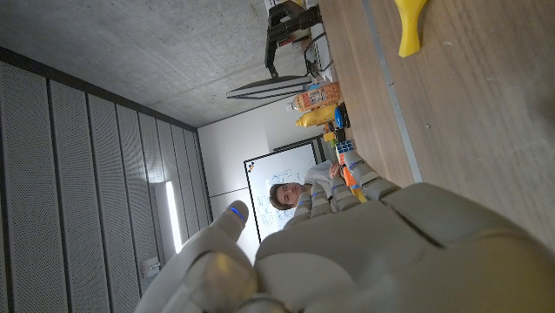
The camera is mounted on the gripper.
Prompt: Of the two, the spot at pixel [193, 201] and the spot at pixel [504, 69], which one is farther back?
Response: The spot at pixel [193, 201]

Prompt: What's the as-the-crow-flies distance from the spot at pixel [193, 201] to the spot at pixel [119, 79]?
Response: 1.2 metres

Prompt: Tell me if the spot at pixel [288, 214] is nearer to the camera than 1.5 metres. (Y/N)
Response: N

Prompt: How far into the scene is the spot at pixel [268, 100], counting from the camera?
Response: 2.3 metres

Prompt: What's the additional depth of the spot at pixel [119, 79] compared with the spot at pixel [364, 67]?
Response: 1.1 metres

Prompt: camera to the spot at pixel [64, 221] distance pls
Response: 1.1 metres

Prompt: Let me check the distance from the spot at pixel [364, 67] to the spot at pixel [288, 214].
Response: 1.7 metres

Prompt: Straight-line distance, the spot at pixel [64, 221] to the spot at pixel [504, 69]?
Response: 1.7 metres

